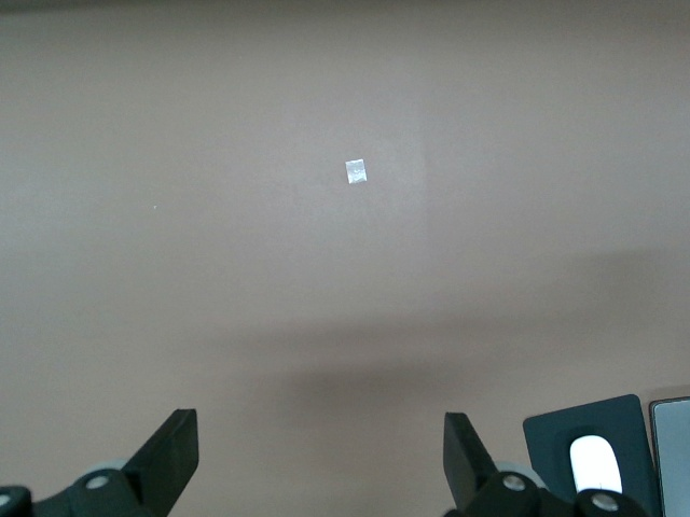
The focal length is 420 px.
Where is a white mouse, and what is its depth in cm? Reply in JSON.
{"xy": [593, 458], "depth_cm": 55.4}
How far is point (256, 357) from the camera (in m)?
0.577
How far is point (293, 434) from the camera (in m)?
0.583
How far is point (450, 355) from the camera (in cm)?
56.9
